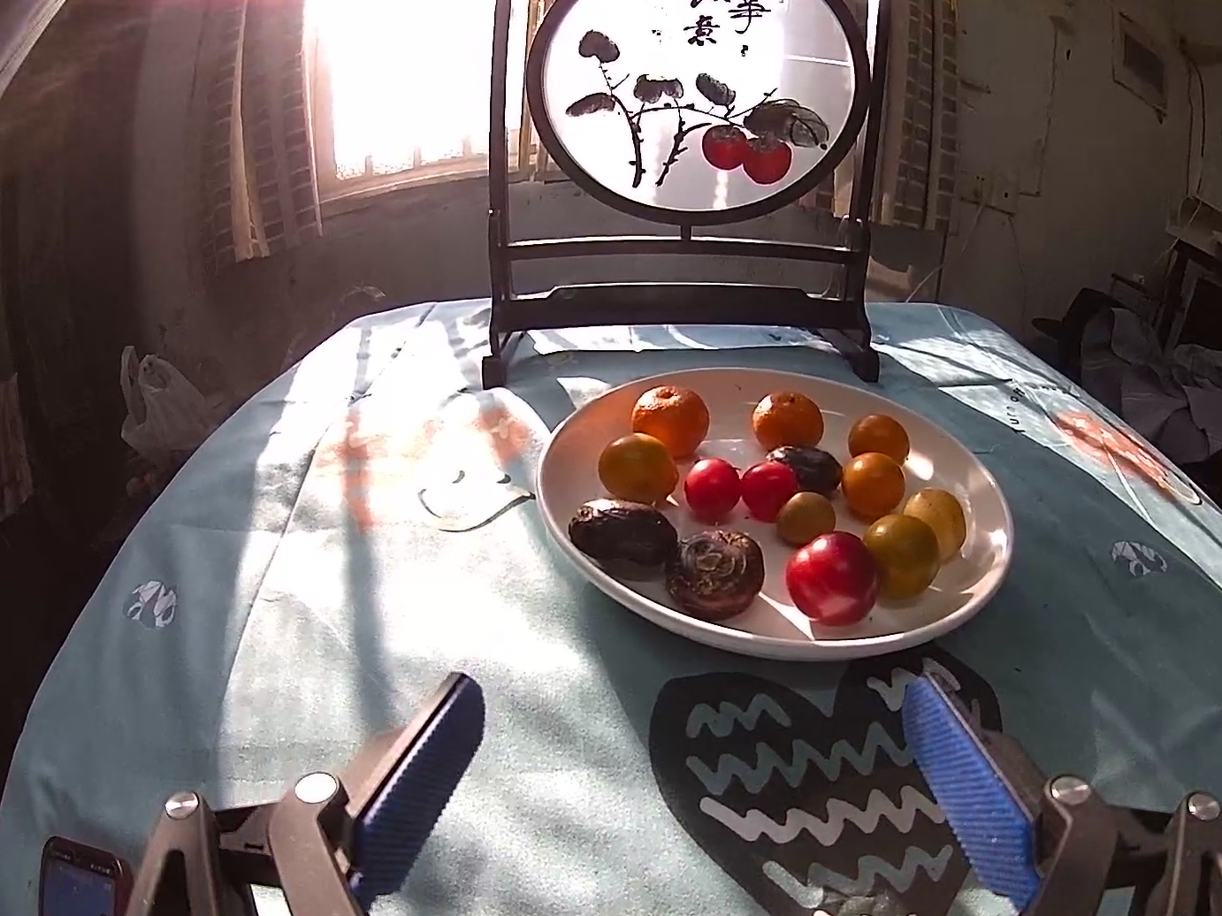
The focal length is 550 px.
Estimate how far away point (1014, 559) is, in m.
0.29
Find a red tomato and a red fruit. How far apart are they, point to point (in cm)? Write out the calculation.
Red tomato: at (831, 575), depth ≈ 21.5 cm
Red fruit: at (714, 484), depth ≈ 27.9 cm
Gap across the image ≈ 6.1 cm
Depth gap = 27.9 - 21.5 = 6.4 cm
Distance = sqrt(gap across the image^2 + depth gap^2) = sqrt(6.1^2 + 6.4^2) = 8.8 cm
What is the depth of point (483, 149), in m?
0.85
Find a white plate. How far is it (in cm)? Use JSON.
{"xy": [723, 387], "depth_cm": 38.6}
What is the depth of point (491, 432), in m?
0.36
